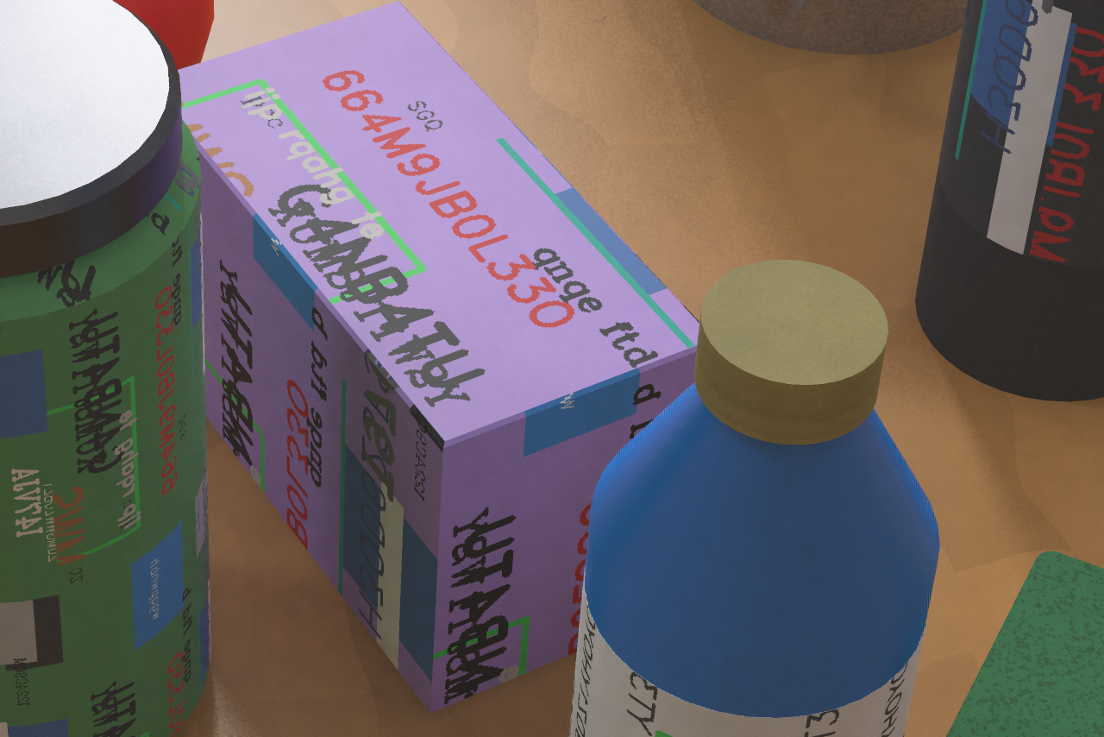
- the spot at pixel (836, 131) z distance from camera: 0.801 meters.
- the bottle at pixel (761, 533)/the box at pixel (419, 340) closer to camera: The bottle.
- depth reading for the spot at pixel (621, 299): 0.635 meters.
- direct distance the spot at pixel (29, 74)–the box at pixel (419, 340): 0.103 meters.
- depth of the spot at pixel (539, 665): 0.663 meters.
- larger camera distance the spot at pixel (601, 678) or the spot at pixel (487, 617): The spot at pixel (487, 617).
